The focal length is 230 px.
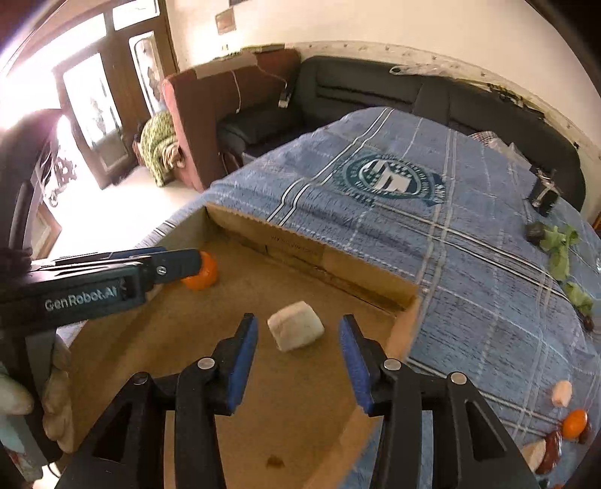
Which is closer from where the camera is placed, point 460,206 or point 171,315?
point 171,315

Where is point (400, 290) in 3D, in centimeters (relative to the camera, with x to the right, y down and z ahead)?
(6.9, 2.0, 14.1)

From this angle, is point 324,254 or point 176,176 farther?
point 176,176

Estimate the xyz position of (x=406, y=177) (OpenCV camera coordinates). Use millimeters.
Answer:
(147, -110, 271)

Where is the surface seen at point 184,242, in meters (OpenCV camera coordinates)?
(-0.106, -0.016, 0.202)

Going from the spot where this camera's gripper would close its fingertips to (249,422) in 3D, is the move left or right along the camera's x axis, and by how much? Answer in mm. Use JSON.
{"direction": "left", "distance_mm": 31}

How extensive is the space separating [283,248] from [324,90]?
1.386 metres

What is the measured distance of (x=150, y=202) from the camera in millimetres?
1675

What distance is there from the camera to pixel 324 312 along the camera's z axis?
16.6 cm

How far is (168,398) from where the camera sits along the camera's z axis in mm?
60

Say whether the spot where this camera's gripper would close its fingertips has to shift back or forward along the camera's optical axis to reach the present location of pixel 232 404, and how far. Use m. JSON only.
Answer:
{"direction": "back", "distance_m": 0.065}

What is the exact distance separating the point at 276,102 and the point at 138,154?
1756 millimetres

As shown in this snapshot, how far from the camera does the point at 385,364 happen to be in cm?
7.5

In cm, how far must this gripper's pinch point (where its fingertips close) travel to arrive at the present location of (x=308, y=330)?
1.4

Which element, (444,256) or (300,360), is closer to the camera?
(300,360)

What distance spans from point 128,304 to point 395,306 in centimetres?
16.1

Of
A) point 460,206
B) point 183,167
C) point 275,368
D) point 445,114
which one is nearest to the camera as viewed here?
point 275,368

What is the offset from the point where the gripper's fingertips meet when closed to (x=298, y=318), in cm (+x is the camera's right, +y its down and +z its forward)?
(0.0, 0.0, 1.1)

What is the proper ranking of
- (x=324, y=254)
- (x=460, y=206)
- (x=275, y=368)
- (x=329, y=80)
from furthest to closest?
(x=329, y=80) → (x=460, y=206) → (x=324, y=254) → (x=275, y=368)

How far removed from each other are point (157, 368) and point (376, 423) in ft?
0.511

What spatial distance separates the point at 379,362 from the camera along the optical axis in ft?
0.256

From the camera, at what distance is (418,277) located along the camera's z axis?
7.10 inches

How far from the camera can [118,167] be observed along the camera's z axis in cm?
212.6

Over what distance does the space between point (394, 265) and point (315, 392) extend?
123 millimetres

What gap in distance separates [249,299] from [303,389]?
8.1 cm

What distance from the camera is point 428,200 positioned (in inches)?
9.39

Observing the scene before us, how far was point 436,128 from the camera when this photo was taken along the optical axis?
0.380 meters
